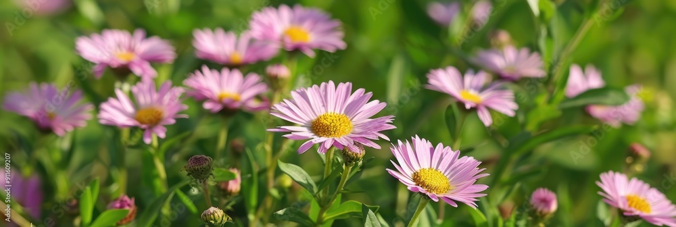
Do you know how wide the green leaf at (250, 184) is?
5mm.
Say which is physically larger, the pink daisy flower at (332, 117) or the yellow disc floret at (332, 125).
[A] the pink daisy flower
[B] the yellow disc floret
A
